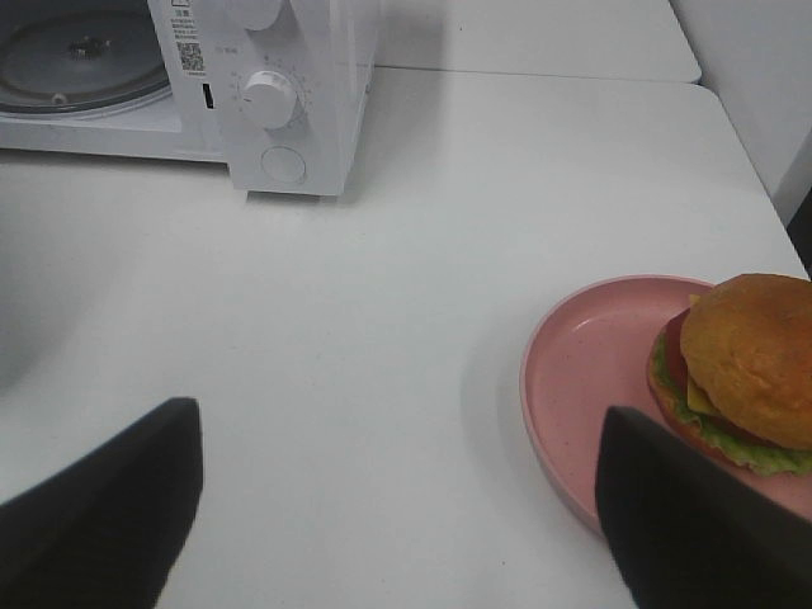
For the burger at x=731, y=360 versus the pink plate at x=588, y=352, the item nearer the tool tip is the burger.
